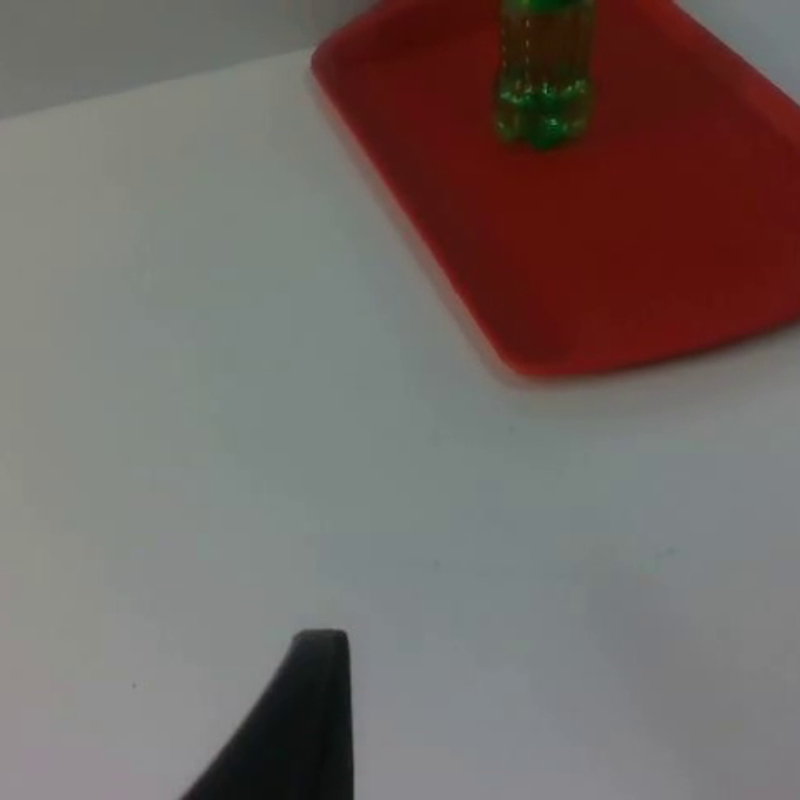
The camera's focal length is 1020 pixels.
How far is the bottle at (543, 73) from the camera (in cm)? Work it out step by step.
Real span ≈ 5.5 cm
Edges: (498, 72), (589, 74)
Apparent span = √((589 - 498)² + (74 - 72)²) = 91 px
Distance from the camera = focal length × real span / apparent span = 1020 × 5.5 / 91 = 61.6 cm
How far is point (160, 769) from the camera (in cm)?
41.0
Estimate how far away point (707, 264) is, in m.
0.571
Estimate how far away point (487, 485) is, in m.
0.488
